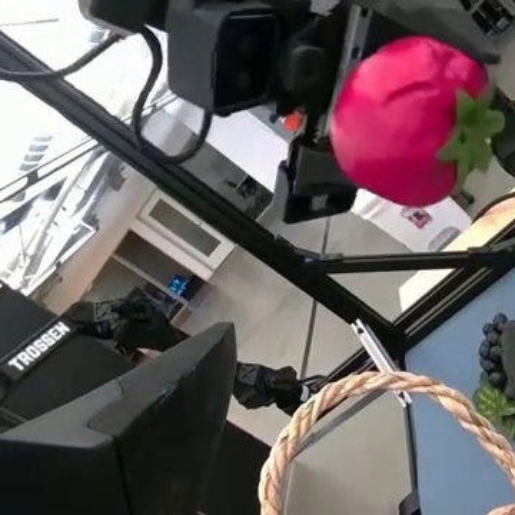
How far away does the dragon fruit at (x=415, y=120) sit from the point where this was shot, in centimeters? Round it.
Approx. 17 centimeters.

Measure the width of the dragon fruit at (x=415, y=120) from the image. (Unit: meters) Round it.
Approx. 0.07 meters.

